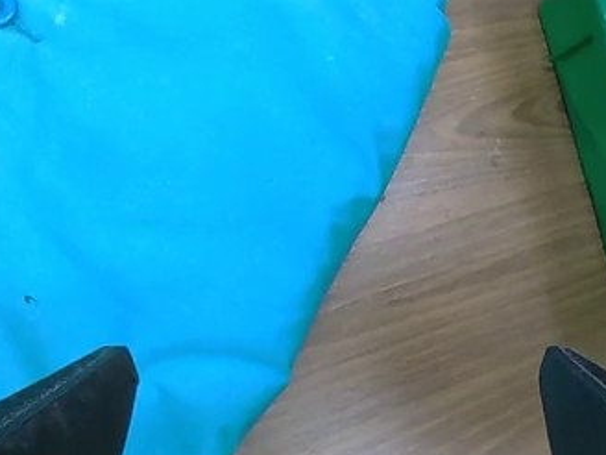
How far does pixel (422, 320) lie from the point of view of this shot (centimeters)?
34.7
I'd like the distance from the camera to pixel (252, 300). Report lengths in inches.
11.6
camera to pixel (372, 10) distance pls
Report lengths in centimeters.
32.9
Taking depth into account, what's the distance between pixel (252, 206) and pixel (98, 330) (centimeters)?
7.8
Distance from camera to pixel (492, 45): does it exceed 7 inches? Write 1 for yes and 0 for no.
1
